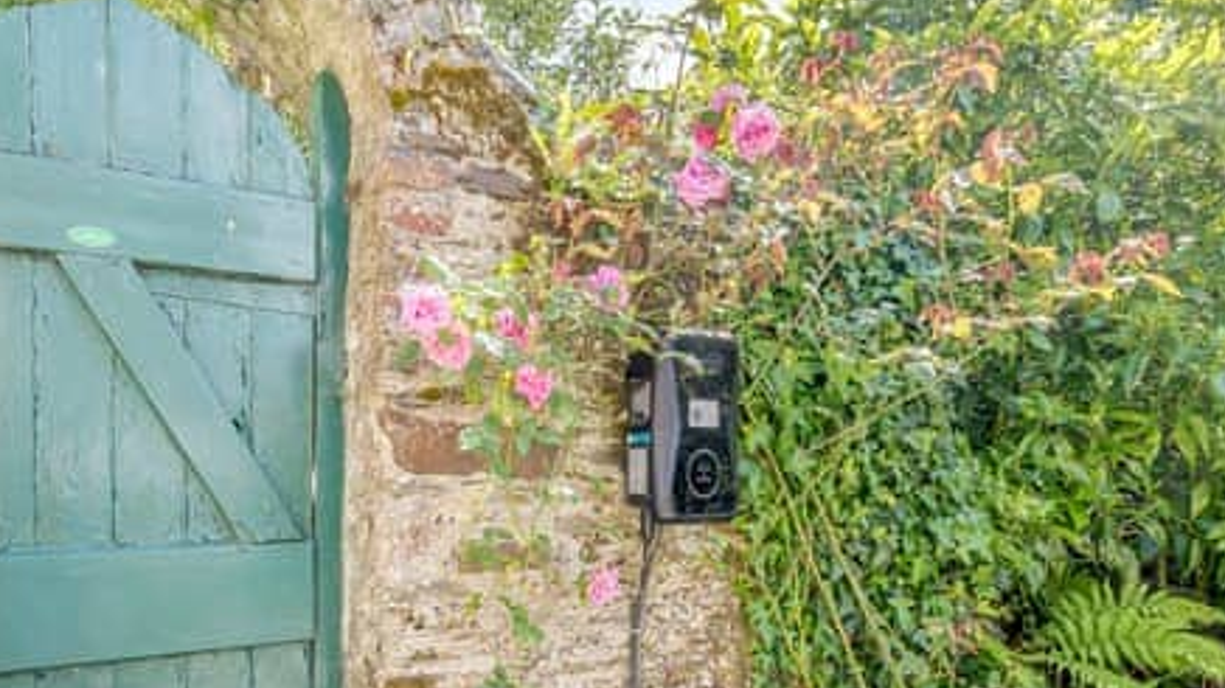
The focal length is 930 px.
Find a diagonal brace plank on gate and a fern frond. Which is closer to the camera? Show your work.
Diagonal brace plank on gate: pixel (181, 394), depth ≈ 163.0 cm
Fern frond: pixel (1142, 633), depth ≈ 194.1 cm
Comparison: 163.0 < 194.1
Closer to the camera: diagonal brace plank on gate
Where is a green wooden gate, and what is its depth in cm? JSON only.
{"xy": [74, 529], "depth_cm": 157.0}
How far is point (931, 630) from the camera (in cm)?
194.9
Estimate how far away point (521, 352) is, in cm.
164.8
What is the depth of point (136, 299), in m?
1.589
